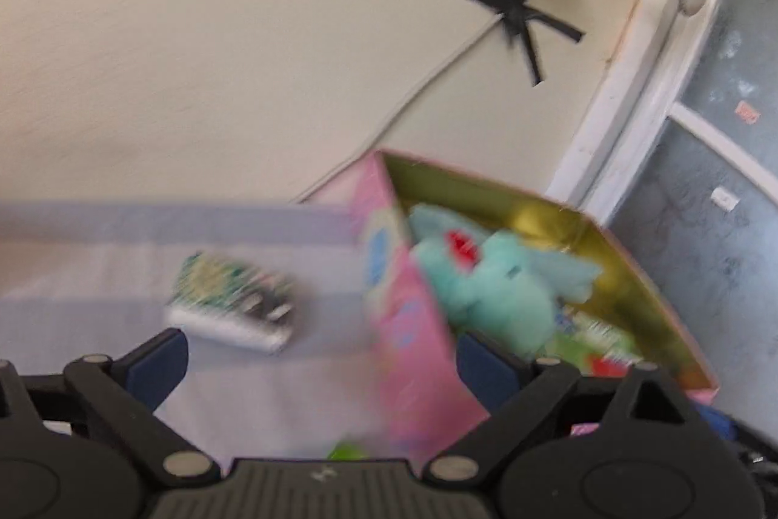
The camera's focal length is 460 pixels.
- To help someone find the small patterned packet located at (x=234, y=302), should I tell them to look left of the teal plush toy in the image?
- Yes
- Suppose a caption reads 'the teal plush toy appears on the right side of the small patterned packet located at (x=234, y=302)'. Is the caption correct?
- Yes
